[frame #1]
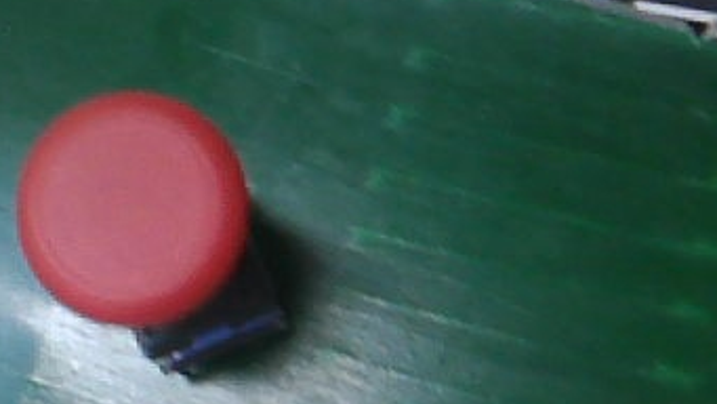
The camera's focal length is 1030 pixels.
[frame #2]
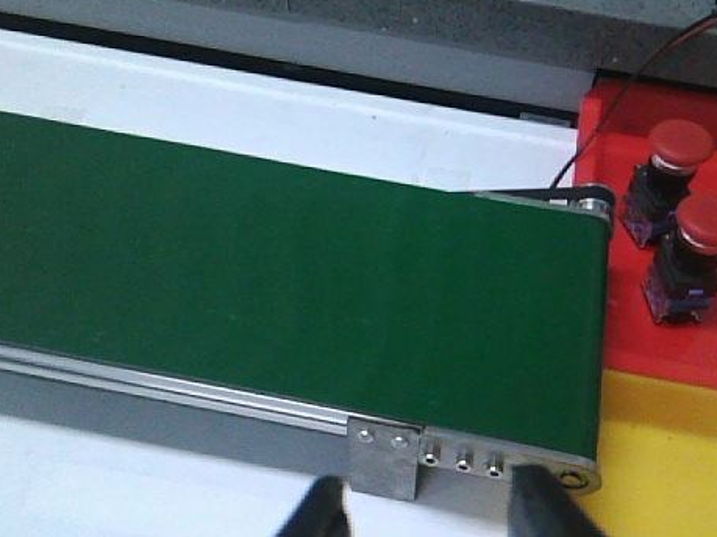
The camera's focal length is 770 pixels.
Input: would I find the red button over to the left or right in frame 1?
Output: left
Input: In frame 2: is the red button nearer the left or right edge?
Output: right
